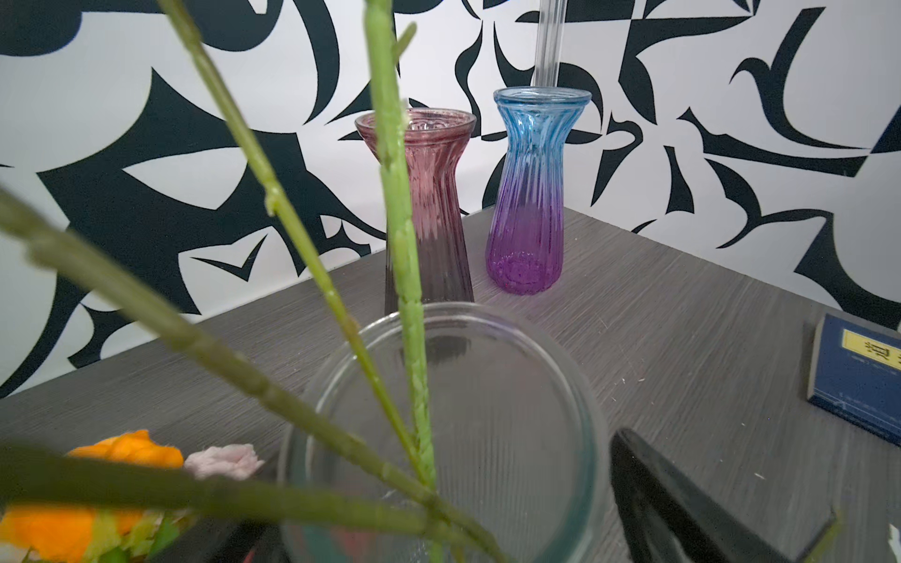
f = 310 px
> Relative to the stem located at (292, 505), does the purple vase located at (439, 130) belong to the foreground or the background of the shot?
the background
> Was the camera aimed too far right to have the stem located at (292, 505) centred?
yes
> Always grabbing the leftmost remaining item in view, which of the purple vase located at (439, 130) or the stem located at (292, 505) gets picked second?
the purple vase
